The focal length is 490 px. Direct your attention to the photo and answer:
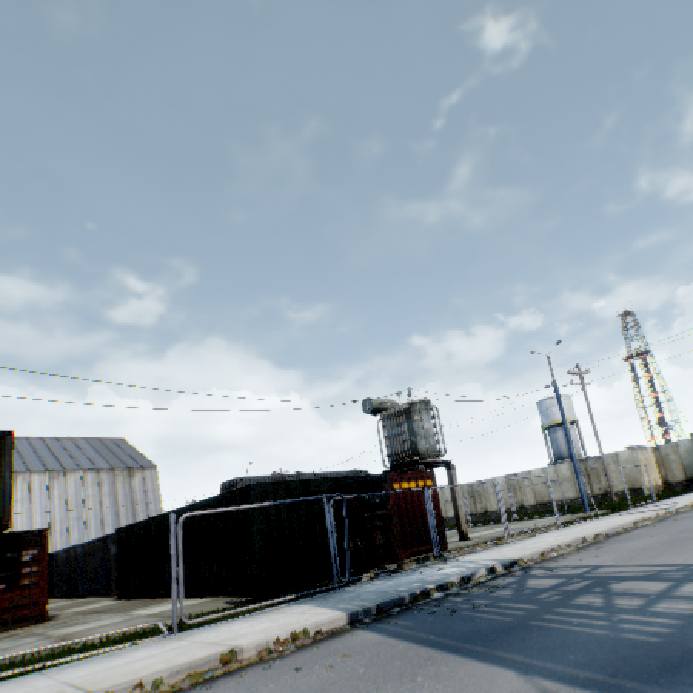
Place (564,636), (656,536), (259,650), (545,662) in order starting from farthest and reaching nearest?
(656,536), (259,650), (564,636), (545,662)

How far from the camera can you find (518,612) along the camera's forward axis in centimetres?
665

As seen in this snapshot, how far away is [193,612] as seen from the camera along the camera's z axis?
473 inches

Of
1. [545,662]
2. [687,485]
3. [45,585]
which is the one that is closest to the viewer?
[545,662]

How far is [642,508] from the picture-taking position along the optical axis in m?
21.8

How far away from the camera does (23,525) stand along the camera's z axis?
4601 centimetres

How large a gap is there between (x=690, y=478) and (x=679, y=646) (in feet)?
120

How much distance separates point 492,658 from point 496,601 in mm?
3181

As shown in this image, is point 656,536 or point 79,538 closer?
point 656,536

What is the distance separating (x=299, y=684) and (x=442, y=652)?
167 cm

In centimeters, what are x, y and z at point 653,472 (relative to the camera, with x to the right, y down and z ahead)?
(2294, 952, 3383)

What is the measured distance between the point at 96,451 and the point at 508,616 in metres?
60.8

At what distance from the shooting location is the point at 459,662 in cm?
487

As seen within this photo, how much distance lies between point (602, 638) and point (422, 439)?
670 inches

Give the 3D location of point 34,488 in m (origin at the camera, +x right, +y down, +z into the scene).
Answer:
(-29.07, 13.95, 48.31)

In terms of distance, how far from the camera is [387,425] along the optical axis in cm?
2344

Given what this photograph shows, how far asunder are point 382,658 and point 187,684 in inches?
101

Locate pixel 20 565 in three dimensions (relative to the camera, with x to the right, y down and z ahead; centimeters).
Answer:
(-1046, 728, 1640)

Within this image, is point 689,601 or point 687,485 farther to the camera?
point 687,485

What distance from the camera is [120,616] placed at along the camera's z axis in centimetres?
1396

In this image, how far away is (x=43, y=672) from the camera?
7598mm

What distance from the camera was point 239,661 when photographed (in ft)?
21.8

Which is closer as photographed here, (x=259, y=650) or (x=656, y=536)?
(x=259, y=650)
